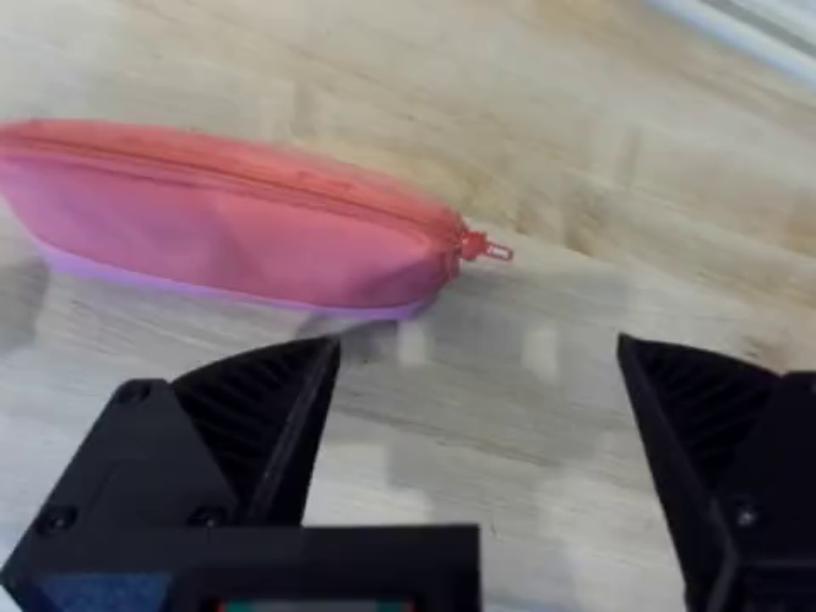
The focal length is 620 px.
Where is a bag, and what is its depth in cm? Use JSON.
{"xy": [174, 209], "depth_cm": 27.5}
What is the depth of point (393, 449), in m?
0.376
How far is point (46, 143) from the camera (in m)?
0.267
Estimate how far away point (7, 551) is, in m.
0.340
